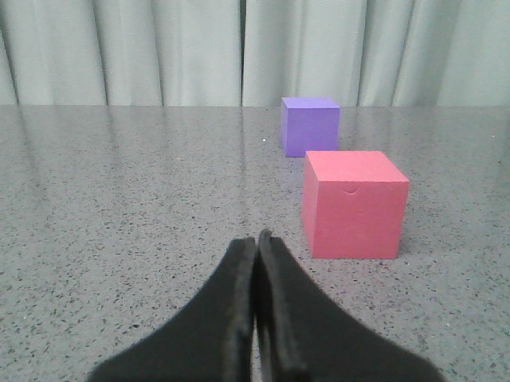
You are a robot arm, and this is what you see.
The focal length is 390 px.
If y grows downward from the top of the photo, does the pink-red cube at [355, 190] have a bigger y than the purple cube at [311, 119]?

Yes

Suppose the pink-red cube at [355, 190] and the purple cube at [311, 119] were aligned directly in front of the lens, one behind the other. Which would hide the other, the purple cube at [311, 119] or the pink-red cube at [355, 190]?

The pink-red cube

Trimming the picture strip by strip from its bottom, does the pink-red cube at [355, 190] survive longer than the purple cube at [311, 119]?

No

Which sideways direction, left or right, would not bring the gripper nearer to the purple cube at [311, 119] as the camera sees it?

Left

